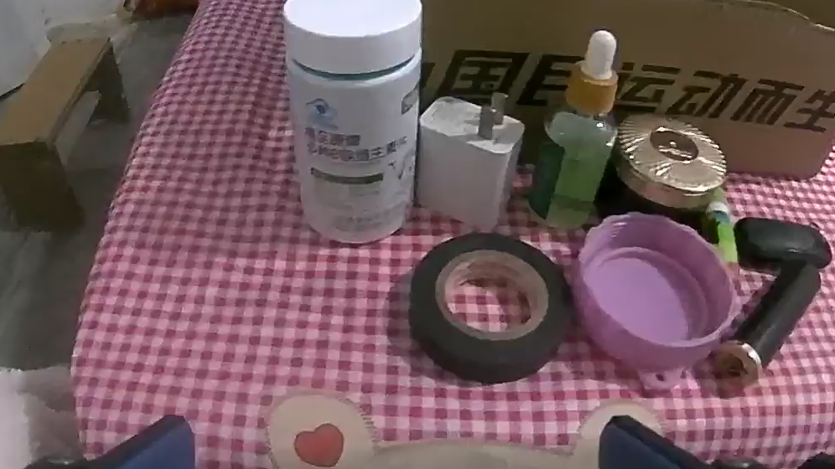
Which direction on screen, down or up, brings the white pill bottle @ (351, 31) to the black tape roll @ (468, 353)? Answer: down
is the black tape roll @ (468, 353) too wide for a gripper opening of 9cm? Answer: nope
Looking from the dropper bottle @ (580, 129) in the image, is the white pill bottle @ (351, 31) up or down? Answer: up
